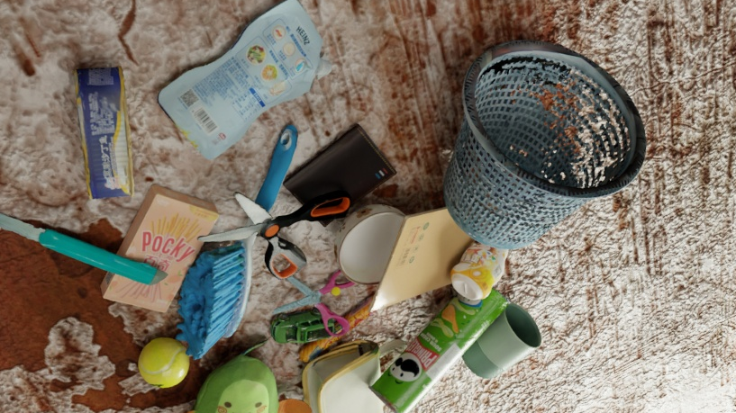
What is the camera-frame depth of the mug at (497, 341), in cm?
128.9
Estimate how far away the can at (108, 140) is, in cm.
87.7
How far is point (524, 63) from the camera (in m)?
1.034
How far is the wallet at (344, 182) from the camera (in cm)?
105.2
